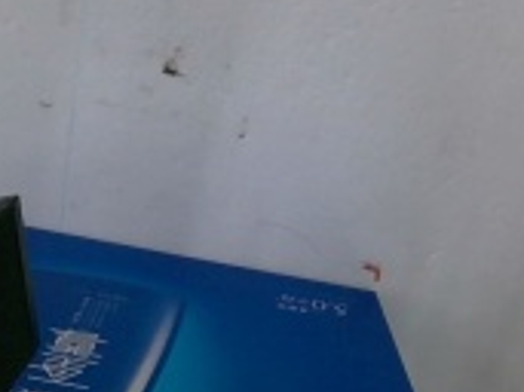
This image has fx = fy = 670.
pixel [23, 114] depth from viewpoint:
300 mm
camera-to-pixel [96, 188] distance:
311 mm
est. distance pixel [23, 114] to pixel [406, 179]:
177 mm
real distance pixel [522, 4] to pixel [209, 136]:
151 mm
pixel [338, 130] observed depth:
306 mm
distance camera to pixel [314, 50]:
295 mm
